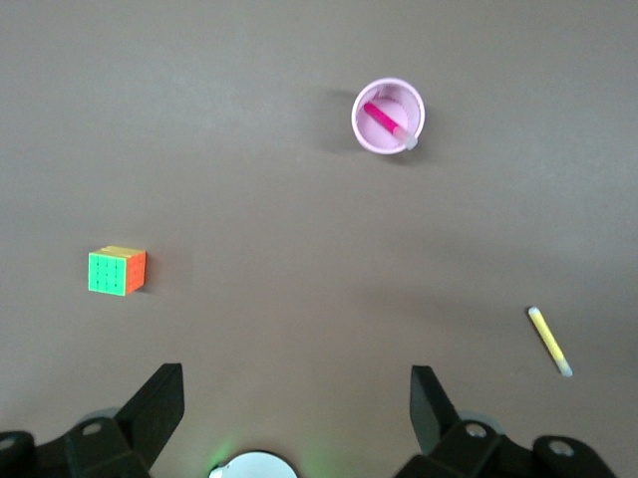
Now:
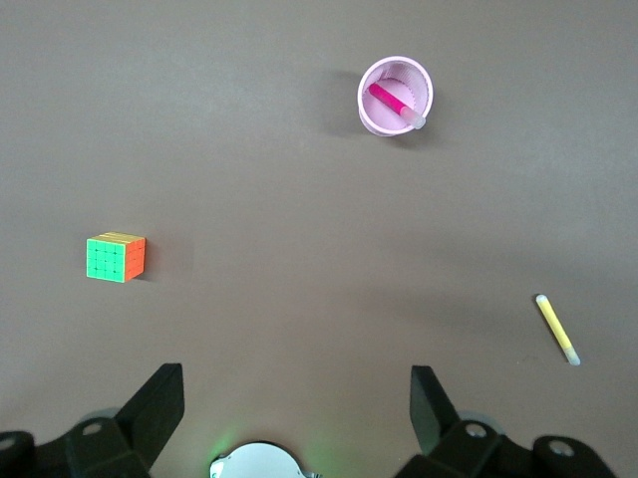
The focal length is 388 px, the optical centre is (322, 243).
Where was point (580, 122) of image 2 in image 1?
[570, 140]
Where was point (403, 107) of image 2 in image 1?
[396, 126]
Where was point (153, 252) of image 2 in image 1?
[153, 265]
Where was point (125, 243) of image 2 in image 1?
[126, 257]
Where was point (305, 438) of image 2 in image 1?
[302, 447]
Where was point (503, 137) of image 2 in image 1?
[495, 154]
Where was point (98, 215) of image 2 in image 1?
[99, 229]
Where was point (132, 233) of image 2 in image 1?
[132, 247]
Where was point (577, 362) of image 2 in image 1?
[569, 374]
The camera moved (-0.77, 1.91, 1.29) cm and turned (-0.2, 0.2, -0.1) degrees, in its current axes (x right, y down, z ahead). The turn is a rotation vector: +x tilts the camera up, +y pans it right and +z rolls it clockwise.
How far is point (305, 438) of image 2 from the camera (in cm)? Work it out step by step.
In image 1: (302, 447)
Lens distortion: small
Corrected for the turn = (302, 447) rotated by (0.2, -0.2, 0.1) degrees = (300, 445)
Parallax in y = 445 - 438 = 7 px, too small to triangulate
Estimated depth ≈ 67.6 cm
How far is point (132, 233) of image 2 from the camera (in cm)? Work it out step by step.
In image 1: (132, 247)
Lens distortion: small
Corrected for the turn = (132, 247) rotated by (0.2, -0.2, 0.1) degrees = (130, 245)
Parallax in y = 245 - 233 = 12 px
Pixels from centre = 245 - 243 = 2 px
Depth = (focal length · move down - pixels from centre · move ahead) / parallax = (388 · 1.91 - 2 · 1.29) / 12 = (741.08 - 2.58) / 12 = 738.5 / 12 = 61.5 cm
